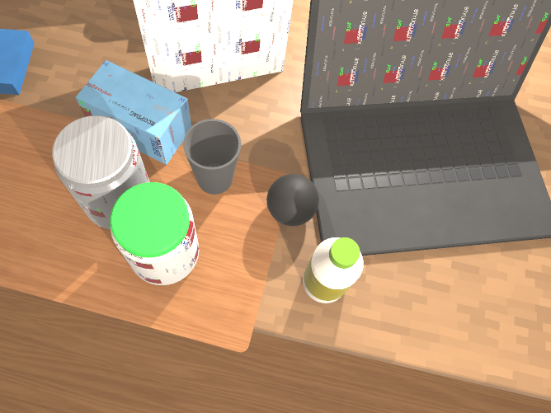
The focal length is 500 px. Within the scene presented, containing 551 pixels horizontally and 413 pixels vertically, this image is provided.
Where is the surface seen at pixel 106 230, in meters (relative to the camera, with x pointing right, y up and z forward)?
(-0.216, -0.031, 0.635)

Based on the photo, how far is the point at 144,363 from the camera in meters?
1.166

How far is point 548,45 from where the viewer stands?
0.811 m

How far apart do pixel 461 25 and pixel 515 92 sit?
0.166 m

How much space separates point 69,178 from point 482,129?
0.560 m

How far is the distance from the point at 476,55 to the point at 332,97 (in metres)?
0.200

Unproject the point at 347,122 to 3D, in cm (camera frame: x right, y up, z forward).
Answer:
(10.2, 12.0, 71.1)

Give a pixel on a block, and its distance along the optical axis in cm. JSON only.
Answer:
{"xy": [7, 62], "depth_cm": 69.0}

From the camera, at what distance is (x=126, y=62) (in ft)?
2.416

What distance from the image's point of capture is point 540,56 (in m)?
0.801

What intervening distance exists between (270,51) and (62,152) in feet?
1.070

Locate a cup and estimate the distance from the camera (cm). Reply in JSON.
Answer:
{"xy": [213, 152], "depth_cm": 65.5}

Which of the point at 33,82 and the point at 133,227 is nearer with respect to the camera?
the point at 133,227

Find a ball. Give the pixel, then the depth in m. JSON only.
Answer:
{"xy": [293, 199], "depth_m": 0.602}

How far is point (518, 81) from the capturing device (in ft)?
2.376

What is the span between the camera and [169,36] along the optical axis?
61.5 cm

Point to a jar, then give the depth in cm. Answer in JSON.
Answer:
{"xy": [155, 232], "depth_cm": 50.7}

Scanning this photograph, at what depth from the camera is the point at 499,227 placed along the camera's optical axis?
0.668 meters

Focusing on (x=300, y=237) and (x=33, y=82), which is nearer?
(x=300, y=237)

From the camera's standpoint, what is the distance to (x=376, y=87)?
69.5cm

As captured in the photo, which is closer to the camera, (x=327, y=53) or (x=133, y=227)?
(x=133, y=227)
